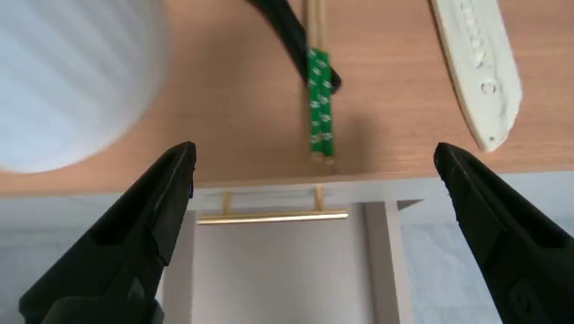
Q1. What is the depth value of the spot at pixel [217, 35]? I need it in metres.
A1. About 0.259 m

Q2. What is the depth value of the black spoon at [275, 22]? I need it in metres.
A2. About 0.254 m

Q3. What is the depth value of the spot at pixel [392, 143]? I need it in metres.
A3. About 0.239 m

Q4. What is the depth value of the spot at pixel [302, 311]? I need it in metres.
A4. About 0.569 m

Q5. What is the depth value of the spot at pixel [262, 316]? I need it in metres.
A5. About 0.568 m

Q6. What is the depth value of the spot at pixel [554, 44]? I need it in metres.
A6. About 0.265 m

